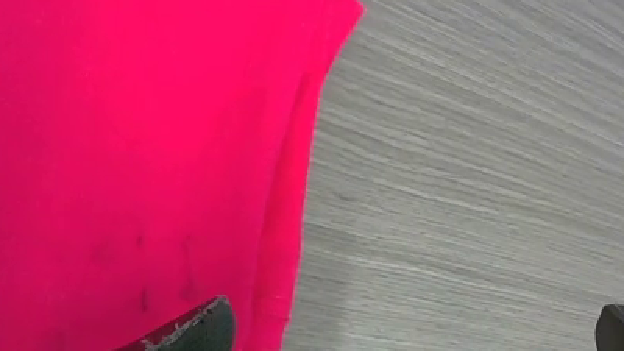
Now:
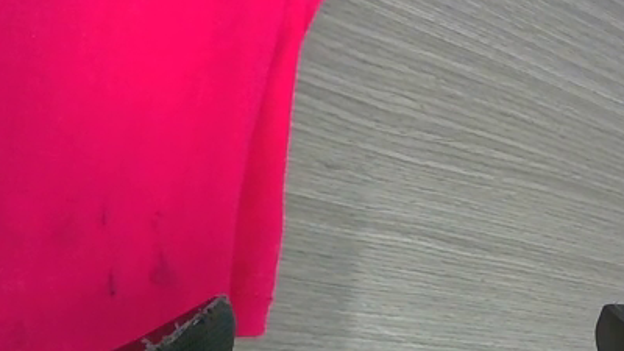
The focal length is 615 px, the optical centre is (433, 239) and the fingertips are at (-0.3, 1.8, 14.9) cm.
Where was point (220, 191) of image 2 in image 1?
[244, 218]
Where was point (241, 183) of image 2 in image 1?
[263, 211]
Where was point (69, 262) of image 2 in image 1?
[104, 279]
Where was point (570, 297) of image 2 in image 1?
[571, 328]
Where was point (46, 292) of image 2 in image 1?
[82, 306]
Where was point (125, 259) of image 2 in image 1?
[157, 277]
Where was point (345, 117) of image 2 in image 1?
[360, 153]
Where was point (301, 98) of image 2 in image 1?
[320, 135]
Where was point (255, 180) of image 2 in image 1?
[277, 207]
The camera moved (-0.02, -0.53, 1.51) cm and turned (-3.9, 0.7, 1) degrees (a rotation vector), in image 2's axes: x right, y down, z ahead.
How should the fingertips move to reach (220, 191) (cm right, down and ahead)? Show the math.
Match in image 1: (244, 218)
Lens distortion: small
Without the rotation = (244, 218) rotated by (3.9, -0.7, -1) degrees = (234, 179)
Disparity in x = 234 - 220 = 14 px
Pixels from centre = 234 - 433 = -199 px
Depth = (focal length * move right - pixels from centre * move ahead) / disparity = (615 * (-0.02) - (-199) * 1.51) / 14 = (-12.3 - (-300.49)) / 14 = 288.19 / 14 = 20.6 cm
Right of the camera = (x - centre x) * depth / focal length = (220 - 433) * 20.6 / 615 = -7.1 cm
Down from the camera = (y - centre y) * depth / focal length = (191 - 239) * 20.6 / 615 = -1.6 cm
Offset = (right, down, depth) - fingertips = (-7.1, -1.6, 20.6) - (-0.3, 1.8, 14.9) = (-6.8, -3.4, 5.7) cm
Would closing now pinch that exact spot? no
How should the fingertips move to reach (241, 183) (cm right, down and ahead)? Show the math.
Match in image 1: (263, 211)
Lens distortion: small, but there's too little parallax to triangulate reliably
Depth: about 21.4 cm
Right of the camera = (x - centre x) * depth / focal length = (241 - 433) * 21.4 / 615 = -6.7 cm
Down from the camera = (y - centre y) * depth / focal length = (183 - 239) * 21.4 / 615 = -1.9 cm
Offset = (right, down, depth) - fingertips = (-6.7, -1.9, 21.4) - (-0.3, 1.8, 14.9) = (-6.4, -3.7, 6.5) cm
Would closing now pinch that exact spot? no
